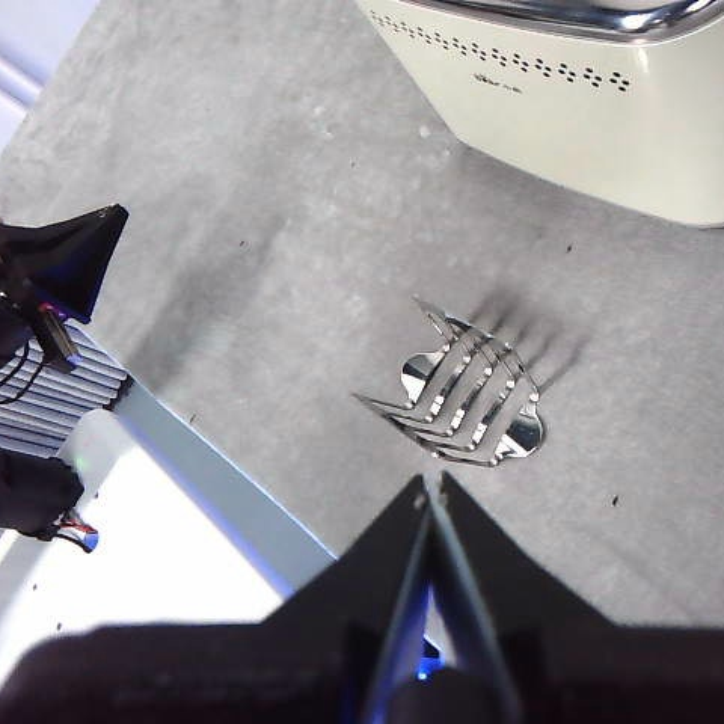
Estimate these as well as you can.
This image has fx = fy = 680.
How far is it, along the gripper's heading, from the fingertips to the rack near column 465, row 389, in cm? Digits only.
Answer: 30.8
In gripper-forward terms, how far away is the toaster near column 617, row 91 from the tips, in cm? Digits only.
Answer: 21.6
Which way is the toaster near column 617, row 91 from the gripper, left or right?
Answer: right
Side offset from my fingertips to the rack near column 465, row 389, in cm? Digits only. Count left as positive.
Answer: -2.1
